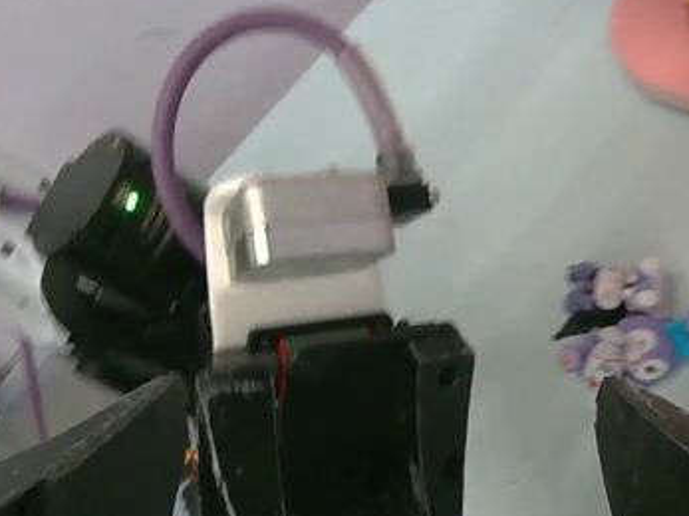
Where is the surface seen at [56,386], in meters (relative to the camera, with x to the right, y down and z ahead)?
(-0.293, 0.131, 0.806)

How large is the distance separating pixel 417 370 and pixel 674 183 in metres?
0.286

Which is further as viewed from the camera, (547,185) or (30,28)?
(30,28)

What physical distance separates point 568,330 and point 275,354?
231 mm

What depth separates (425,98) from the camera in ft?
2.168

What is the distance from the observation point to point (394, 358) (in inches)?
10.15

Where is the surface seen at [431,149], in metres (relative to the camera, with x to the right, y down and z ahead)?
(0.070, -0.086, 0.620)

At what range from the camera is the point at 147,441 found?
0.125 meters

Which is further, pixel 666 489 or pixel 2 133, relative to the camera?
pixel 2 133

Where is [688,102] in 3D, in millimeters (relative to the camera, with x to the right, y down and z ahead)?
(207, -94, 458)

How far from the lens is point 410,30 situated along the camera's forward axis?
0.728 meters

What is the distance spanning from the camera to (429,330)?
0.258m

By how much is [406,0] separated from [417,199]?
57.9 centimetres

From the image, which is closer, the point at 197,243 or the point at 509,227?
the point at 197,243

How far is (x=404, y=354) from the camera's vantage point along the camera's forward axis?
0.841 ft

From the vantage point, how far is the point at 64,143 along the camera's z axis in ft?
2.622

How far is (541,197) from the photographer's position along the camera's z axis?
1.705 ft

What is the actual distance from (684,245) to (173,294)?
290 mm

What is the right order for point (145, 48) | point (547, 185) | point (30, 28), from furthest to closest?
1. point (145, 48)
2. point (30, 28)
3. point (547, 185)

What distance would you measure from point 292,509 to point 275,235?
115 mm

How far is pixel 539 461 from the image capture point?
42.1 centimetres

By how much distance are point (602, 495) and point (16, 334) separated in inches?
27.97

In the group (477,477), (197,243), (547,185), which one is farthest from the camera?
(547,185)
